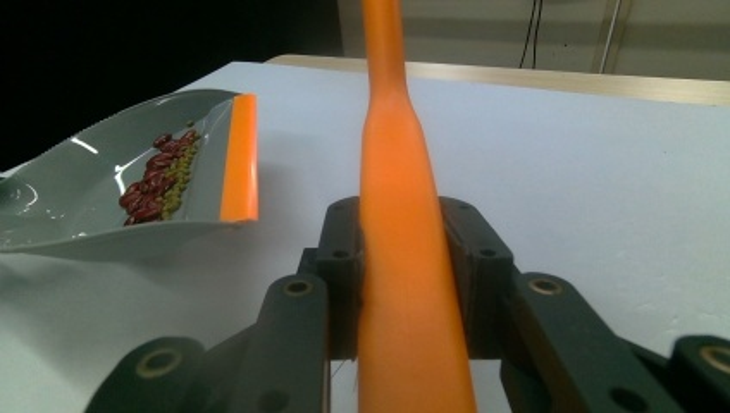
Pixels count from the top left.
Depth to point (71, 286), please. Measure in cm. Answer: 24.6 cm
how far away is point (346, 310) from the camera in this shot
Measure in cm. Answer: 7.9 cm
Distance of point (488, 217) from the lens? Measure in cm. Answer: 23.8 cm
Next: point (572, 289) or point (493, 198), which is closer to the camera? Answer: point (572, 289)
